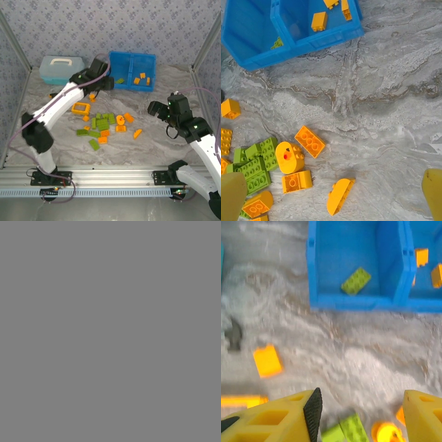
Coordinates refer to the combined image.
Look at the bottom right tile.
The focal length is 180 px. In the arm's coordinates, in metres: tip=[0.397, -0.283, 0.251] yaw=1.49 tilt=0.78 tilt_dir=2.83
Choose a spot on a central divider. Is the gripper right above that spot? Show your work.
Central divider: pixel (408, 262)
Going straight down, the gripper lands at: (331, 392)
Error right in the picture ≈ 0.100 m
Error up in the picture ≈ 0.191 m
Picture right, in the arm's axes = (cos(yaw), sin(yaw)) = (cos(1.49), sin(1.49)) = (0.081, 0.997)
Picture up, in the arm's axes = (-sin(yaw), cos(yaw)) = (-0.997, 0.081)
Move = error right * picture right + error up * picture up = 0.100 * (0.081, 0.997) + 0.191 * (-0.997, 0.081) = (-0.182, 0.115) m
New position = tip + move = (0.397, -0.283) + (-0.182, 0.115) = (0.215, -0.168) m
Length of the move = sqrt((-0.182)^2 + 0.115^2) = 0.215 m
Lined up (within 0.02 m)? 0.215 >= 0.02, so no
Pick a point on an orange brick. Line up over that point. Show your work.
Orange brick: pixel (267, 360)
Going straight down, the gripper lands at: (331, 392)
Error right in the picture ≈ -0.102 m
Error up in the picture ≈ 0.047 m
Picture right, in the arm's axes = (cos(yaw), sin(yaw)) = (cos(1.49), sin(1.49)) = (0.081, 0.997)
Picture up, in the arm's axes = (-sin(yaw), cos(yaw)) = (-0.997, 0.081)
Move = error right * picture right + error up * picture up = -0.102 * (0.081, 0.997) + 0.047 * (-0.997, 0.081) = (-0.055, -0.098) m
New position = tip + move = (0.397, -0.283) + (-0.055, -0.098) = (0.342, -0.381) m
Length of the move = sqrt((-0.055)^2 + (-0.098)^2) = 0.112 m
Already lined up (within 0.02 m)? 0.112 >= 0.02, so no
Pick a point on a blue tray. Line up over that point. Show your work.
Blue tray: pixel (356, 303)
Going straight down, the gripper lands at: (331, 392)
Error right in the picture ≈ 0.032 m
Error up in the picture ≈ 0.145 m
Picture right, in the arm's axes = (cos(yaw), sin(yaw)) = (cos(1.49), sin(1.49)) = (0.081, 0.997)
Picture up, in the arm's axes = (-sin(yaw), cos(yaw)) = (-0.997, 0.081)
Move = error right * picture right + error up * picture up = 0.032 * (0.081, 0.997) + 0.145 * (-0.997, 0.081) = (-0.142, 0.044) m
New position = tip + move = (0.397, -0.283) + (-0.142, 0.044) = (0.255, -0.239) m
Length of the move = sqrt((-0.142)^2 + 0.044^2) = 0.149 m
Already lined up (within 0.02 m)? 0.149 >= 0.02, so no
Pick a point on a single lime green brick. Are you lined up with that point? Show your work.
Single lime green brick: pixel (356, 281)
Going straight down, the gripper lands at: (331, 392)
Error right in the picture ≈ 0.039 m
Error up in the picture ≈ 0.213 m
Picture right, in the arm's axes = (cos(yaw), sin(yaw)) = (cos(1.49), sin(1.49)) = (0.081, 0.997)
Picture up, in the arm's axes = (-sin(yaw), cos(yaw)) = (-0.997, 0.081)
Move = error right * picture right + error up * picture up = 0.039 * (0.081, 0.997) + 0.213 * (-0.997, 0.081) = (-0.209, 0.056) m
New position = tip + move = (0.397, -0.283) + (-0.209, 0.056) = (0.188, -0.227) m
Length of the move = sqrt((-0.209)^2 + 0.056^2) = 0.216 m
Lined up (within 0.02 m)? 0.216 >= 0.02, so no
